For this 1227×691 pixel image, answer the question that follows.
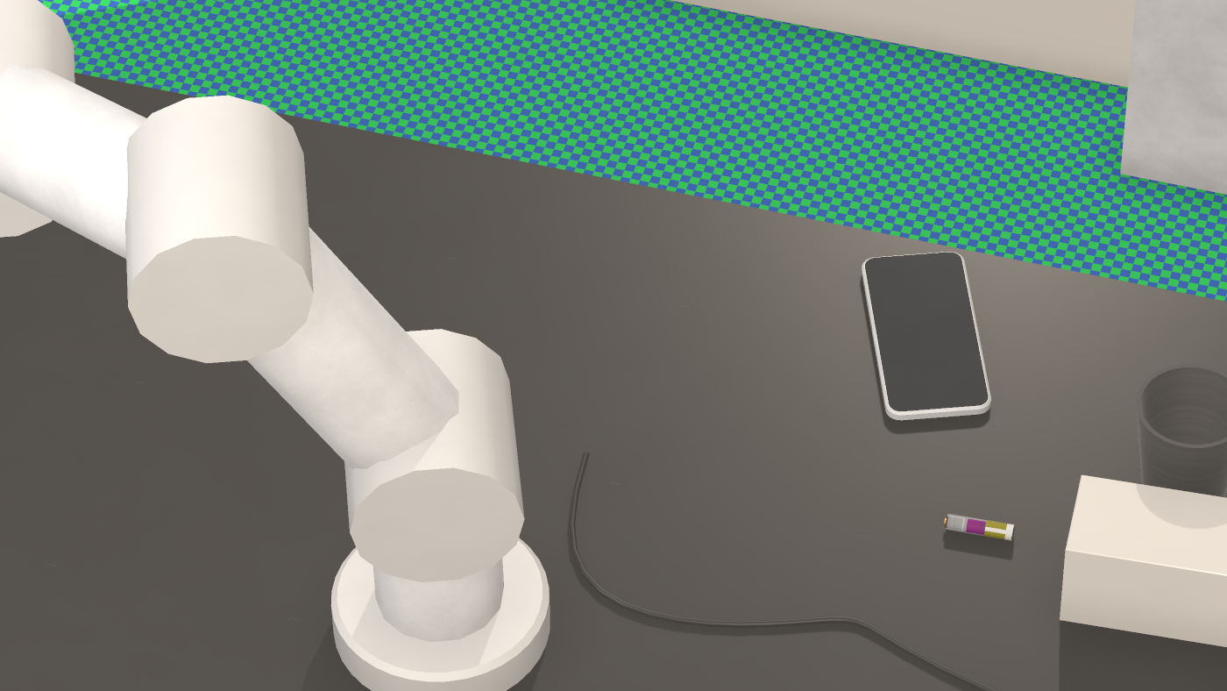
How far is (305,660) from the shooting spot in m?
3.01

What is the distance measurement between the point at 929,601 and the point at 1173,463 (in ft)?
0.59

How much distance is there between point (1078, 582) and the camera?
2.99 metres

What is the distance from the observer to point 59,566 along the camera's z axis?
306.8 cm

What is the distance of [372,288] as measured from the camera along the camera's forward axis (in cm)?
323.2

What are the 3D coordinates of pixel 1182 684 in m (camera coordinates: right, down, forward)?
(0.358, 0.213, 2.987)

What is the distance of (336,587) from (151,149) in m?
0.39

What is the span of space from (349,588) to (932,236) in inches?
60.55

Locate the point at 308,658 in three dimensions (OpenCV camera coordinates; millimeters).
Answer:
(-194, 198, 3013)

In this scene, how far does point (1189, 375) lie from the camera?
3046 millimetres

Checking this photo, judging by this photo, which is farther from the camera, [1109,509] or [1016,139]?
[1016,139]

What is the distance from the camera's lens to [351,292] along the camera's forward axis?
2.79 m

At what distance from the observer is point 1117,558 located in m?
2.97

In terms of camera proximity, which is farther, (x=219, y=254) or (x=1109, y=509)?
(x=1109, y=509)

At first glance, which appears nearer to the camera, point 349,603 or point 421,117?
point 349,603

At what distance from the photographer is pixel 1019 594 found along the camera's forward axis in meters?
3.04

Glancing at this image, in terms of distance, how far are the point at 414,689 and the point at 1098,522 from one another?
1.452 feet
